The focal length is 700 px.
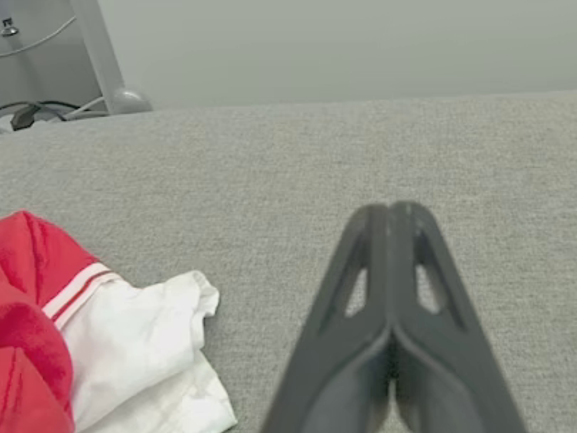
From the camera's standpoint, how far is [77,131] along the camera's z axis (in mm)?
501

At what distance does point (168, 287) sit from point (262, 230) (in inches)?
2.57

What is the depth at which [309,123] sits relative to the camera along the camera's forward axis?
1.463 ft

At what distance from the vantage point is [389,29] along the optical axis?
664 mm

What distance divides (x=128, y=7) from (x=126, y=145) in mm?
301

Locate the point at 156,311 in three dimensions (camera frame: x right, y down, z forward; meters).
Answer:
(-0.054, 0.038, 0.296)

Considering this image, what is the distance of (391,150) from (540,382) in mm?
177

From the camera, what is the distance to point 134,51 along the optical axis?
741 millimetres

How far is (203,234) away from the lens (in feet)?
1.186

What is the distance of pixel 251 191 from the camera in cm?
38.4

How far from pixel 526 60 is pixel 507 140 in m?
0.304

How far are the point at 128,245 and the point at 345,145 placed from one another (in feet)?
0.446

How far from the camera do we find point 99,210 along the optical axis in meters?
0.398

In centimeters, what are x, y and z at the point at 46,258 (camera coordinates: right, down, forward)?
(-11.4, 1.9, 34.6)

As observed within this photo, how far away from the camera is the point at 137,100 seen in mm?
779

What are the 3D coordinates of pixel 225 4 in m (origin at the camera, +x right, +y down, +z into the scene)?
(-0.061, -0.210, 0.684)

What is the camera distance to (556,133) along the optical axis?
15.38 inches
